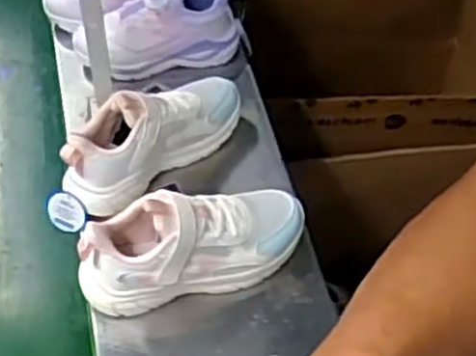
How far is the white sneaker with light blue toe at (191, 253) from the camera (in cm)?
75.5
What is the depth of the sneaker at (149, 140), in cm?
83.5
